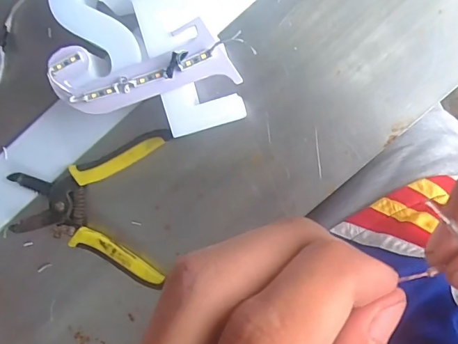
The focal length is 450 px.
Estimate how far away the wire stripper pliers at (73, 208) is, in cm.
38.8
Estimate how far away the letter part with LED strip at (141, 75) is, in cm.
32.8
